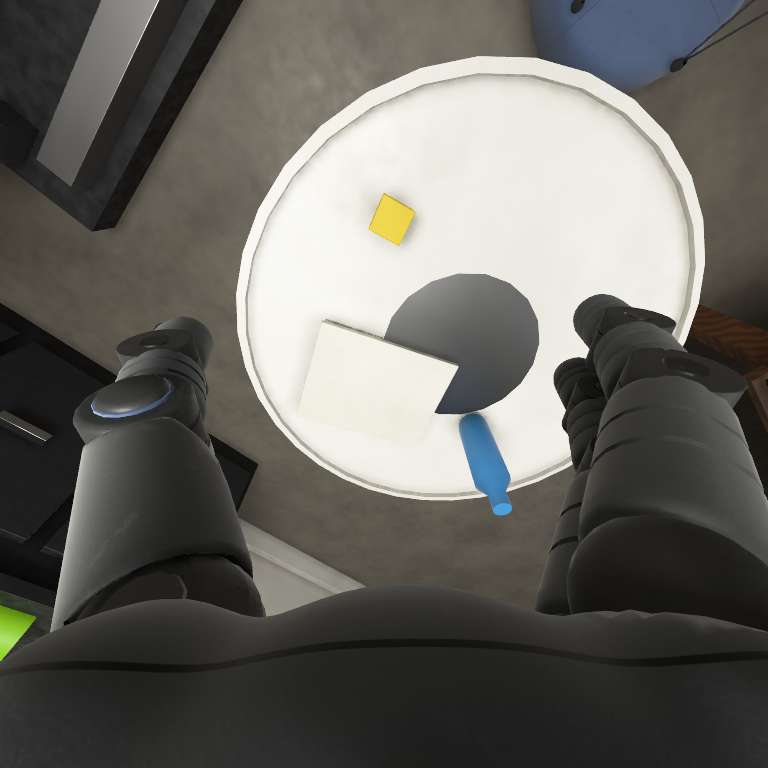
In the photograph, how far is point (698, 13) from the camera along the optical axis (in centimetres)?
84.8

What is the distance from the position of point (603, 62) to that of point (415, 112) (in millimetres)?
781

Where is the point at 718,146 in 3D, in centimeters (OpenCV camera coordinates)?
(115.9, -82.3, 115.6)

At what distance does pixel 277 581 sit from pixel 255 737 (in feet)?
8.536

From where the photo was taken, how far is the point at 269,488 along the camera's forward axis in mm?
2057

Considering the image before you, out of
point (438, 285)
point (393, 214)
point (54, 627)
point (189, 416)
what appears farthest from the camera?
point (438, 285)

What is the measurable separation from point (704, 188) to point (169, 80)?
182.5cm

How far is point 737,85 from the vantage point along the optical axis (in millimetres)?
1072

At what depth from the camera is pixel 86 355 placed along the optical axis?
5.172ft

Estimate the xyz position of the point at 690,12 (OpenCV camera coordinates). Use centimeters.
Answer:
(77.8, -94.3, 84.7)

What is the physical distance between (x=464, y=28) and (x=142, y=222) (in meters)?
1.281

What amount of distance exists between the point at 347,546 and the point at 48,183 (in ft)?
7.794

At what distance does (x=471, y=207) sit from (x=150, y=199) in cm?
125.4

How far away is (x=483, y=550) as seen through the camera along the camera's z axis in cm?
239.9

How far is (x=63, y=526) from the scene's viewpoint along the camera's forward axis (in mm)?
1125

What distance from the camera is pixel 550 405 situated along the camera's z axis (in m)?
0.850

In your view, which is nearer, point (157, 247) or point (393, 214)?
point (393, 214)

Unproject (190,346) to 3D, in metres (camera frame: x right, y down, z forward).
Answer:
(-0.071, -0.014, 0.123)

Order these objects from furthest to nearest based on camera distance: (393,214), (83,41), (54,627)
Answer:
1. (83,41)
2. (393,214)
3. (54,627)

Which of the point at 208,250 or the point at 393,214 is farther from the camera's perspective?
the point at 208,250

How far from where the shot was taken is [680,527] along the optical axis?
4.4cm

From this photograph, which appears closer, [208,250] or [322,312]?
[322,312]

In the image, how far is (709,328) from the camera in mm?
1112
